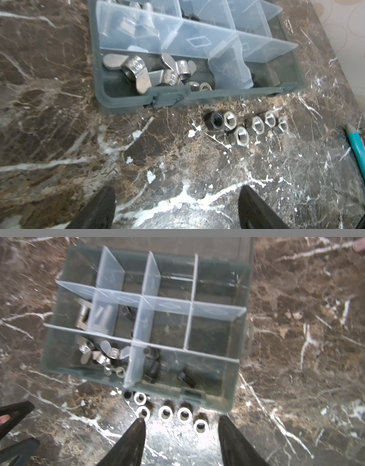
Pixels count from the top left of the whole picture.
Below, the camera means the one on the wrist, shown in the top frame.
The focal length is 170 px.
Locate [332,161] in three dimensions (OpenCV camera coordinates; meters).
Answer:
(0.294, 0.083, 0.347)

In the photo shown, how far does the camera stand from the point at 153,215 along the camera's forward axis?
0.15m

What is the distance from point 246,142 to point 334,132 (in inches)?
12.01

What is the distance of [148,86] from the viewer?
0.16 m

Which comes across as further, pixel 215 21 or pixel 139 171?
pixel 215 21

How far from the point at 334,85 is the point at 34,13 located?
632mm

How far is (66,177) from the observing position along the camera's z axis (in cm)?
12.8

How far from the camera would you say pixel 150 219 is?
15.3cm

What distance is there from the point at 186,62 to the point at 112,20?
0.09 metres

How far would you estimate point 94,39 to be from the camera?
0.371ft

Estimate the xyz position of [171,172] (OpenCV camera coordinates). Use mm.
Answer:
(-12, 54, 172)

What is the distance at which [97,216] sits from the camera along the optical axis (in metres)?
0.08

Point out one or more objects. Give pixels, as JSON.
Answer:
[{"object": "grey plastic organizer box", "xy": [125, 105]}]

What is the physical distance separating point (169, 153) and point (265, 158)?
0.15m

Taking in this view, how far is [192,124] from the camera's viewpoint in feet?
0.65

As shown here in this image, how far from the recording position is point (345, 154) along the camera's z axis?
38.4 cm

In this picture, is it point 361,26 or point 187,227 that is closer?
point 187,227

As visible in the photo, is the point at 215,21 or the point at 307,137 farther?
the point at 307,137
